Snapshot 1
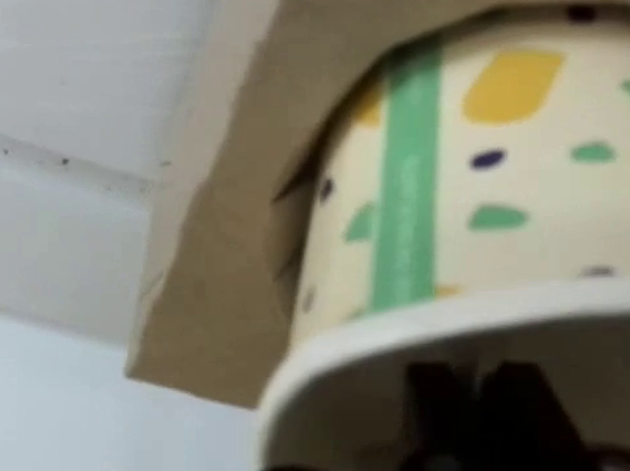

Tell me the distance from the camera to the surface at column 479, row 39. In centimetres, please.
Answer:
~15.9 cm
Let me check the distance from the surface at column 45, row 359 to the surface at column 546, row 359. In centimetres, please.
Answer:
~16.6 cm
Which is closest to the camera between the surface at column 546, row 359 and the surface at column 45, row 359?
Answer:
the surface at column 546, row 359
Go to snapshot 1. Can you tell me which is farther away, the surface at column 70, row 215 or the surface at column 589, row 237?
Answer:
the surface at column 70, row 215
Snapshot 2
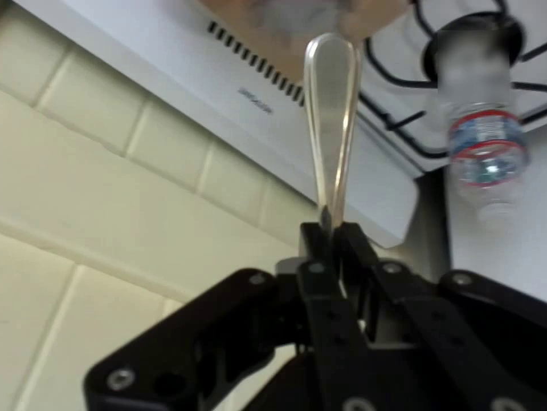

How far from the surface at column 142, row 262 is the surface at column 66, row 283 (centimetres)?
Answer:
~6.2 cm
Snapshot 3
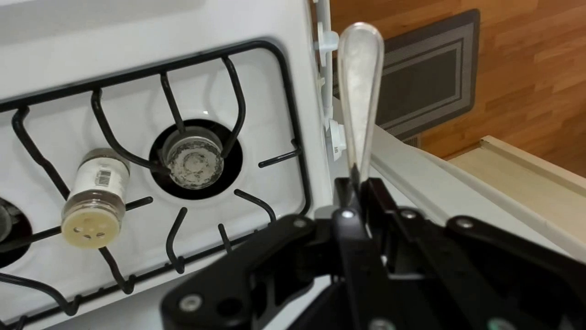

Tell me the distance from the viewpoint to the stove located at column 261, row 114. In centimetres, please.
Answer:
~37.1 cm
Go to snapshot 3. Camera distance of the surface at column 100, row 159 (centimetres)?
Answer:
~32.6 cm
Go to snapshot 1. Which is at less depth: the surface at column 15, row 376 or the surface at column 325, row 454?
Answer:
the surface at column 325, row 454
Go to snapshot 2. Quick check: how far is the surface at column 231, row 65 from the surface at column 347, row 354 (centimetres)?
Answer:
~38.0 cm
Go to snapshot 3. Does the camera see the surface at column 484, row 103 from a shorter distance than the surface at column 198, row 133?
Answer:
no
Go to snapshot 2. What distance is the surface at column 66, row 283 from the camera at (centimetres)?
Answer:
~32.9 cm
